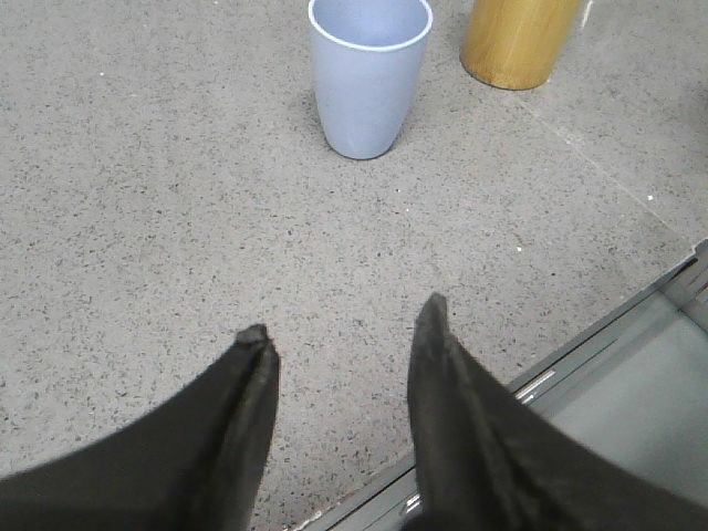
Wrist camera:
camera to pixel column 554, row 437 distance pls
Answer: Its depth is about 7.5 cm.
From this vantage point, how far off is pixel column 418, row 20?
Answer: Somewhere near 34.8 cm.
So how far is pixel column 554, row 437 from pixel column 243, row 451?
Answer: Just about 4.8 cm.
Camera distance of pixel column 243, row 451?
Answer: It's 8.8 cm away.
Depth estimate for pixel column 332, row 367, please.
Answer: About 31.0 cm from the camera.
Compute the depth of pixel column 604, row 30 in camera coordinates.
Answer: It's roughly 53.3 cm from the lens.
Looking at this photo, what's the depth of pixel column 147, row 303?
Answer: Its depth is about 32.9 cm.
